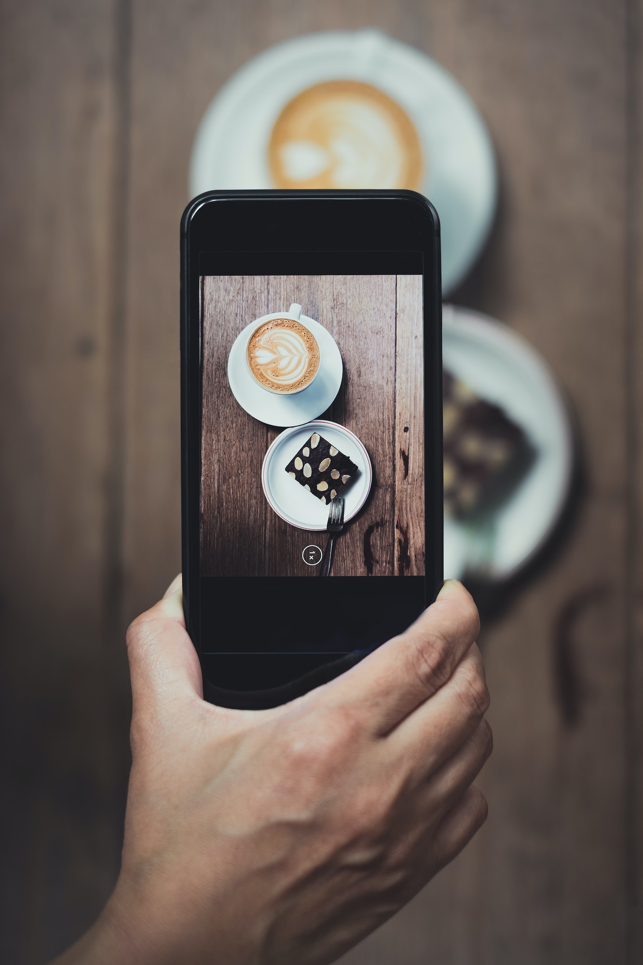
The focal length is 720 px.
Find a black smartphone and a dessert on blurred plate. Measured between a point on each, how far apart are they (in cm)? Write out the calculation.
Black smartphone: at (308, 430), depth ≈ 21.2 cm
Dessert on blurred plate: at (479, 450), depth ≈ 32.5 cm
Gap across the image ≈ 7.5 cm
Depth gap = 32.5 − 21.2 = 11.3 cm
Total distance = √(gap across the image² + depth gap²) = √(7.5² + 11.3²) = 13.6 cm
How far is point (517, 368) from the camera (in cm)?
31.5
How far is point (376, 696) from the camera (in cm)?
17.8
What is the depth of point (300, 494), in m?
0.212
